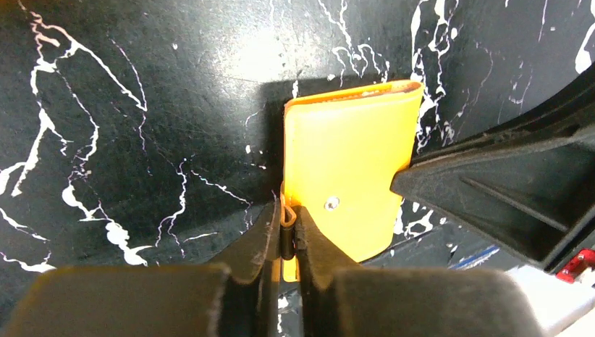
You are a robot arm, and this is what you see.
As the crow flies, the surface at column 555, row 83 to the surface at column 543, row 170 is 115 mm.
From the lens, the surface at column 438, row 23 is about 155 mm away.
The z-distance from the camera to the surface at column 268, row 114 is 142 mm.
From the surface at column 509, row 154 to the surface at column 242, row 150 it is 124 mm.
